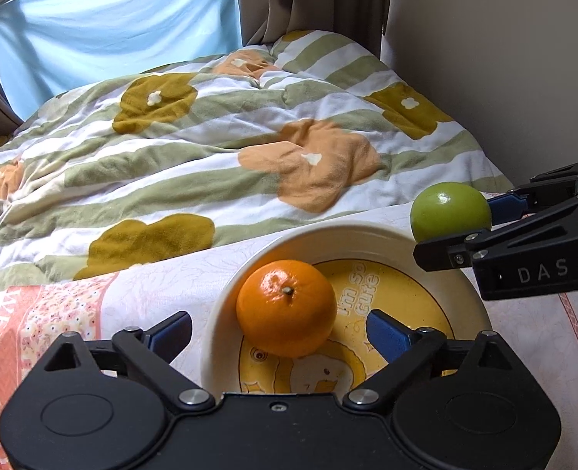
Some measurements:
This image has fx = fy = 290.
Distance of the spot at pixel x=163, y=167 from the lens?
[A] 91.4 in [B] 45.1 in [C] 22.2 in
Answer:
C
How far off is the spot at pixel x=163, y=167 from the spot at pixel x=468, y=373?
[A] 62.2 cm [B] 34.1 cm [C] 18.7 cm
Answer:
A
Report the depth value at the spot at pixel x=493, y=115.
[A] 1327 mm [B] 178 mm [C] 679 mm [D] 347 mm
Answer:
C
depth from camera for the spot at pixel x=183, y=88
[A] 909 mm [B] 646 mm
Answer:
B
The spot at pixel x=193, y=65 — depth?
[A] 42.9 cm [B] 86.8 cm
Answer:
B
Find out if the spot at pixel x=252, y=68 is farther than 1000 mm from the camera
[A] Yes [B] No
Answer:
B
